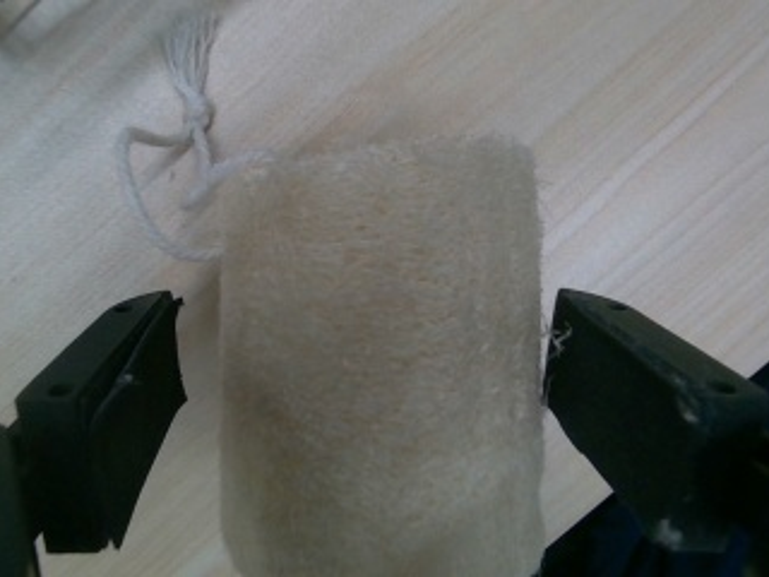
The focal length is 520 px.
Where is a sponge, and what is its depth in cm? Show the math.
Location: (380, 426)
Edges: (222, 357), (537, 357)
Size in pixels = 537 - 222 = 315 px
Physical size ≈ 5.2 cm
Depth = focal length · physical size / size in pixels = 520 · 5.2 / 315 = 8.6 cm
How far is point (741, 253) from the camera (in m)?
0.15
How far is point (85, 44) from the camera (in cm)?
11.4
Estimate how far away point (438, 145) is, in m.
0.08
